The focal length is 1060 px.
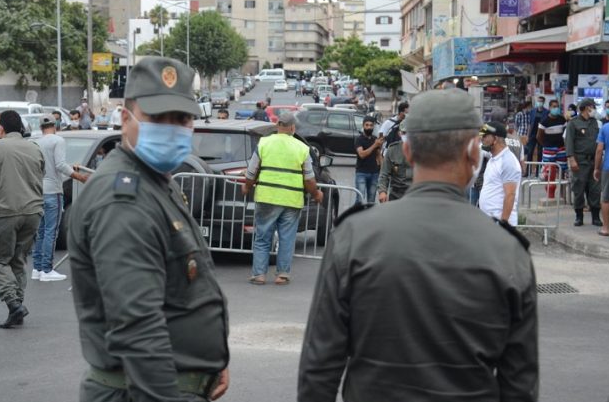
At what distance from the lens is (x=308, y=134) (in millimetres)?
31300

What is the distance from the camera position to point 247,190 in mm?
11569

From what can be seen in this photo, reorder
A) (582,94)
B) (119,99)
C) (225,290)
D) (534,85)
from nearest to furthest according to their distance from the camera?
(225,290), (582,94), (534,85), (119,99)

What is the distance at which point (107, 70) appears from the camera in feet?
189

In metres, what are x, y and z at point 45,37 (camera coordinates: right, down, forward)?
(-14.45, -9.12, 58.95)

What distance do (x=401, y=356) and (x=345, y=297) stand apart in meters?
0.24

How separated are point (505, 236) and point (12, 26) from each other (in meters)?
57.3

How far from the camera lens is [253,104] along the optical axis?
6304cm

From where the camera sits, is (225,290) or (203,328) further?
(225,290)

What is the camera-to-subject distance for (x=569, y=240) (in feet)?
49.2

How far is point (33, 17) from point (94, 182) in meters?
58.2

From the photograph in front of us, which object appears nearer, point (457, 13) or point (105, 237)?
point (105, 237)

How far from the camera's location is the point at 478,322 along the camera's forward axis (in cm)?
307

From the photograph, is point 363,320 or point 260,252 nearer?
point 363,320

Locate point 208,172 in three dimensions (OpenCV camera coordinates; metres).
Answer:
(-1.17, -0.35, 12.88)

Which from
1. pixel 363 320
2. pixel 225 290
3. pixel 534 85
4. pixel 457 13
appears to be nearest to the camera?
pixel 363 320

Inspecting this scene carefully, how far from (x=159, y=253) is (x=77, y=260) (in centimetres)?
30

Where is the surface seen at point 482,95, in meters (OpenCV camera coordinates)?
(5.75, -3.41, 34.18)

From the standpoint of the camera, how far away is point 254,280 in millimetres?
11740

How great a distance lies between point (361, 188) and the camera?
1671 centimetres

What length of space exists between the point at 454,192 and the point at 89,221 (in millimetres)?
1130

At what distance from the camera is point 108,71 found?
59.6m

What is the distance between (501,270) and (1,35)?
5701cm
